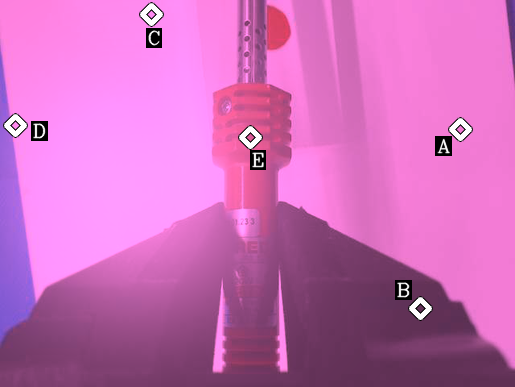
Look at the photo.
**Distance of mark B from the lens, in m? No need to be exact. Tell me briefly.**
Close to 0.08 m.

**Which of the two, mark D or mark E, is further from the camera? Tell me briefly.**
Mark D, by depth.

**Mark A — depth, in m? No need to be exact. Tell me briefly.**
0.24 m.

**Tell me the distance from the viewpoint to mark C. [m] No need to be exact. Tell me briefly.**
Somewhere near 0.23 m.

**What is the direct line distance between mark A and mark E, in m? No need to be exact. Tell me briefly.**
Around 0.13 m, point to point.

